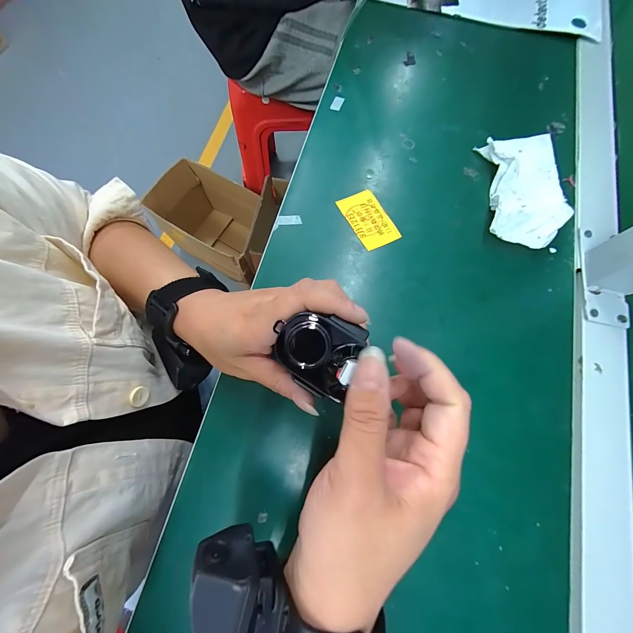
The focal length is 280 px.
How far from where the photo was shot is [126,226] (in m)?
0.289

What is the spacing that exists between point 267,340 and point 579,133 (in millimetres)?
434

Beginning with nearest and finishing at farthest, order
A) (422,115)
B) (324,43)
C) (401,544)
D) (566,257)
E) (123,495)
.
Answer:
(401,544)
(123,495)
(566,257)
(422,115)
(324,43)

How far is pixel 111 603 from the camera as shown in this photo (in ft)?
0.573

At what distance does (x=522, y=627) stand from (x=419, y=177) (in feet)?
1.254

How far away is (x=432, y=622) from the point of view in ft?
0.645

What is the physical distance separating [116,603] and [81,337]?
0.565ft

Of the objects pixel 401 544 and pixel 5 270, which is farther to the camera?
pixel 5 270

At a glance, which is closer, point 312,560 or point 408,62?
point 312,560

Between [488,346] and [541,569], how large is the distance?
6.42 inches

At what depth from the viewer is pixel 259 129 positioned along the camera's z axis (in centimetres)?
77.0

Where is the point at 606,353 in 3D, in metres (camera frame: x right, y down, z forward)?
(0.255, 0.033, 0.248)

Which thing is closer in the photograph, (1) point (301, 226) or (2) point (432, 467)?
(2) point (432, 467)

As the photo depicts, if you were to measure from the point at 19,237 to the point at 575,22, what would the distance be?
647 millimetres

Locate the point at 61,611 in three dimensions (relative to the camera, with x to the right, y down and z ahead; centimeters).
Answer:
(-13.0, 15.0, 14.3)

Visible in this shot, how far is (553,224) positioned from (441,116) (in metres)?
0.175

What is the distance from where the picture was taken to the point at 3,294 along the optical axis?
0.158m

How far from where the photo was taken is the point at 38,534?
145mm

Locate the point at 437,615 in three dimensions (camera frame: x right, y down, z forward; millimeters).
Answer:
(85, 209, 197)

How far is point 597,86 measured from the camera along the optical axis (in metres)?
0.344

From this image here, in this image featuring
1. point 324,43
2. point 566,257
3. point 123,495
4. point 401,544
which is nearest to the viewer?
point 401,544

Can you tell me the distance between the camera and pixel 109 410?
0.196m

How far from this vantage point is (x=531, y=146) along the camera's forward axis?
298 mm
